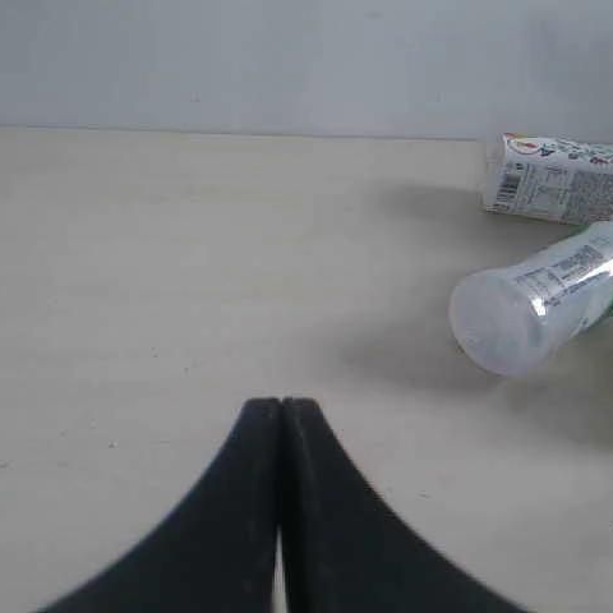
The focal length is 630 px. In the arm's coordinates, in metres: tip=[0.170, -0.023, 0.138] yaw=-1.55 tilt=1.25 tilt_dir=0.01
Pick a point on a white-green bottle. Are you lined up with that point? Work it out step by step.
White-green bottle: at (551, 291)
Where the gripper would land if lowered straight down: below the image
Offset right in the image ≈ 0.159 m
Offset up in the image ≈ 0.205 m
Image right, in the arm's axes = (cos(yaw), sin(yaw)) = (cos(-1.55), sin(-1.55)) = (0.021, -1.000)
Image up, in the arm's axes = (-sin(yaw), cos(yaw)) = (1.000, 0.021)
Move = offset right × image right + offset up × image up = 0.159 × (0.021, -1.000) + 0.205 × (1.000, 0.021) = (0.208, -0.155) m
Goal = tip + move = (0.170, -0.023) + (0.208, -0.155) = (0.378, -0.178) m
Distance to move = √(0.208² + (-0.155)²) = 0.259 m
Lined up (within 0.02 m)? 0.259 ≥ 0.02, so no
